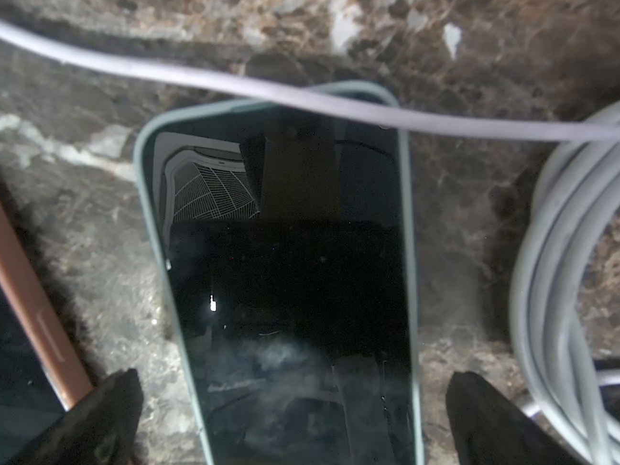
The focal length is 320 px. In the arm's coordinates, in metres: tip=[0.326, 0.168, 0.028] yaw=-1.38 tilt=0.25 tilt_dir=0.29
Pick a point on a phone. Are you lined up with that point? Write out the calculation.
Phone: at (277, 203)
Where the gripper would land: (292, 358)
Error right in the image: about -0.005 m
Error up in the image: about 0.048 m
Image right, in the arm's axes = (cos(yaw), sin(yaw)) = (cos(-1.38), sin(-1.38)) = (0.190, -0.982)
Image up, in the arm's axes = (-sin(yaw), cos(yaw)) = (0.982, 0.190)
Move = error right * image right + error up * image up = -0.005 * (0.190, -0.982) + 0.048 * (0.982, 0.190) = (0.046, 0.014) m
Target = tip + move = (0.326, 0.168) + (0.046, 0.014) = (0.372, 0.182) m
Distance to move = sqrt(0.046^2 + 0.014^2) = 0.048 m
Lined up (within 0.02 m)? 0.048 >= 0.02, so no
